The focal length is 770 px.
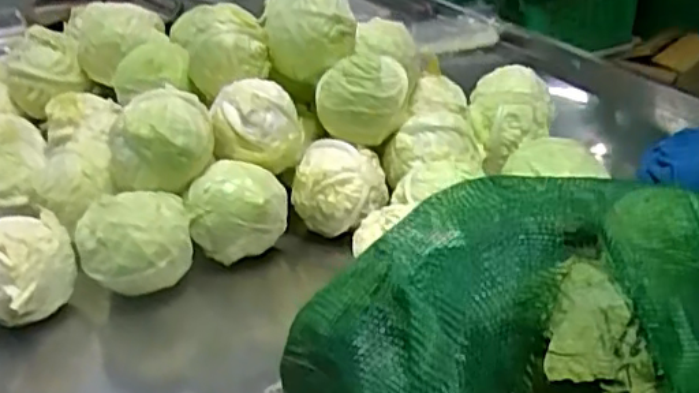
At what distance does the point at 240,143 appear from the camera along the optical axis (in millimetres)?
1067

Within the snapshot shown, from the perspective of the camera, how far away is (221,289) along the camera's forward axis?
973mm

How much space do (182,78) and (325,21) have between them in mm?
241

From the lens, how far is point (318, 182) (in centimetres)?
101.8

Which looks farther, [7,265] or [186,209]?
[186,209]

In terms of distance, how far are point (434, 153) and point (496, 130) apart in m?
0.130

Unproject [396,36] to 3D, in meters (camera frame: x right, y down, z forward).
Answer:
(0.081, -0.275, 1.331)

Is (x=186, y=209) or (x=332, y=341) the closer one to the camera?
(x=332, y=341)

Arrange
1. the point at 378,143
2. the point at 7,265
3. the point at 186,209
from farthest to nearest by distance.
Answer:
1. the point at 378,143
2. the point at 186,209
3. the point at 7,265

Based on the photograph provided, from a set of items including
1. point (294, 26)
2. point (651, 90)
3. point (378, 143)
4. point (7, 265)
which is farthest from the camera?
point (651, 90)

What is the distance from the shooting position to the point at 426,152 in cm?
105.5

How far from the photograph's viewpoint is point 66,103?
141.7 cm

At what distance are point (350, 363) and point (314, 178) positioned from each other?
47.3cm

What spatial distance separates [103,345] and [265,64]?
51.9 cm

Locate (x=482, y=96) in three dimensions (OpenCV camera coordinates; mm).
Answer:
(223, -168, 1293)

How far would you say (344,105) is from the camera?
109.7 centimetres

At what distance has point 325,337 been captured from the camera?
603mm

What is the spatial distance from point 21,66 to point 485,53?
1.274 metres

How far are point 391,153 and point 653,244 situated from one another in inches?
17.55

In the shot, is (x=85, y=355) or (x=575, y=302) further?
(x=85, y=355)

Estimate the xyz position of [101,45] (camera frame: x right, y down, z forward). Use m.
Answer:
(-0.472, -0.287, 1.494)

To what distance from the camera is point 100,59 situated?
148.6 cm

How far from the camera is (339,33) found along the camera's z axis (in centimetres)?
122.4
